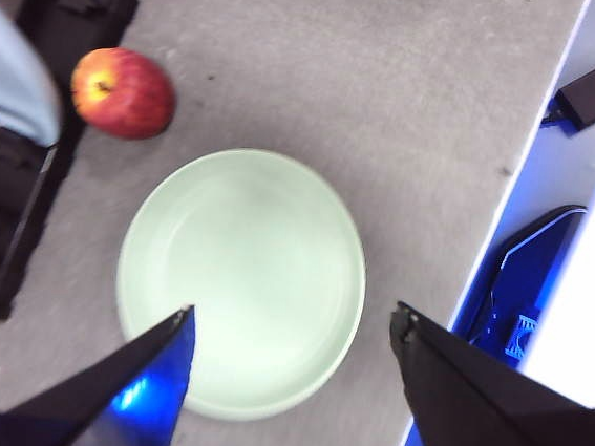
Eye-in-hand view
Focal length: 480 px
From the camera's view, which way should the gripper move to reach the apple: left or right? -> left
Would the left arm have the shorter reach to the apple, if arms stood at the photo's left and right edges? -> yes
